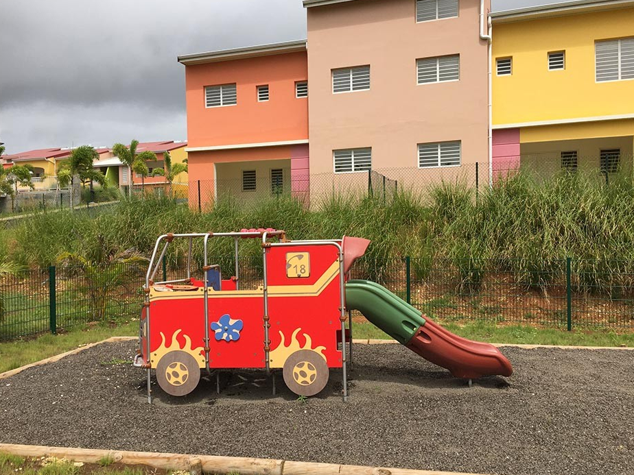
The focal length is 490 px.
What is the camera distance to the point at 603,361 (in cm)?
687

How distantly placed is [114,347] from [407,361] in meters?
4.65

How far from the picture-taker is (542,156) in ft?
66.2

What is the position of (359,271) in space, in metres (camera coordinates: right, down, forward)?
(1.05, 0.84, 12.12)

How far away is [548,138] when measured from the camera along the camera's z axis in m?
17.9

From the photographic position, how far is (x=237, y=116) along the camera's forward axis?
70.3 feet

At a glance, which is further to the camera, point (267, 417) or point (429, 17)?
point (429, 17)

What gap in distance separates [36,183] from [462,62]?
52.1 m

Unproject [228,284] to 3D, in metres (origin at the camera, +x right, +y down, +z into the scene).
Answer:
(-1.22, 0.65, 6.82)

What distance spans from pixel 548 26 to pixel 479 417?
1720cm

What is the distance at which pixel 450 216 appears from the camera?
13357 millimetres

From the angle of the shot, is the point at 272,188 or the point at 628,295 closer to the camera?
the point at 628,295

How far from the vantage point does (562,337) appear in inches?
351

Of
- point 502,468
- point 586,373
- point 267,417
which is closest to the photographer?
point 502,468

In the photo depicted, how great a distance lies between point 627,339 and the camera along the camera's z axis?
8.77 m

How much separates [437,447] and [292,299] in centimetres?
214

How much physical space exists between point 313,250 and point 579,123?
1573 cm

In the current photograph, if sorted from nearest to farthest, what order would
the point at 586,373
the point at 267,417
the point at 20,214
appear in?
1. the point at 267,417
2. the point at 586,373
3. the point at 20,214

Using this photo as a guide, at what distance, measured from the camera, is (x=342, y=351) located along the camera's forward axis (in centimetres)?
538

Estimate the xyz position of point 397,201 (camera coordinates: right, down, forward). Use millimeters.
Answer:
(2334, -1034, 14277)

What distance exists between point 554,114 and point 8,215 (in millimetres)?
20655

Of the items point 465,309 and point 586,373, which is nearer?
point 586,373

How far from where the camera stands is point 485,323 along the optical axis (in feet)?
32.9
